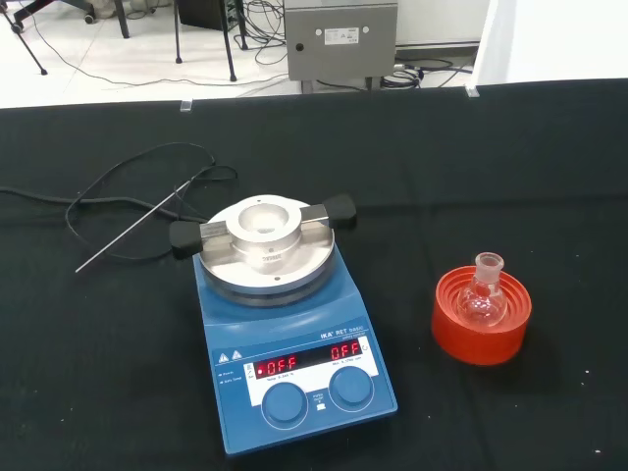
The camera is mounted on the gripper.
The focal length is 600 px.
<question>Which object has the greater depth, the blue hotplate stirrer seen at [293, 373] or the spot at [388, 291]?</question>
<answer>The spot at [388, 291].</answer>
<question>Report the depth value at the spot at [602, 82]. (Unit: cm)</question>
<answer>About 108.5 cm.</answer>
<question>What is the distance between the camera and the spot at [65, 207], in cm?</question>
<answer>About 81.8 cm.</answer>
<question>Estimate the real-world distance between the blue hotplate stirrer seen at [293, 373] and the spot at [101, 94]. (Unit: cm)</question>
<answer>About 244.9 cm.</answer>
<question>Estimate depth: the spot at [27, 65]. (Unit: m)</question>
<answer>About 2.907 m.</answer>
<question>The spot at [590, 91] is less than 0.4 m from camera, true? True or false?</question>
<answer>False.</answer>
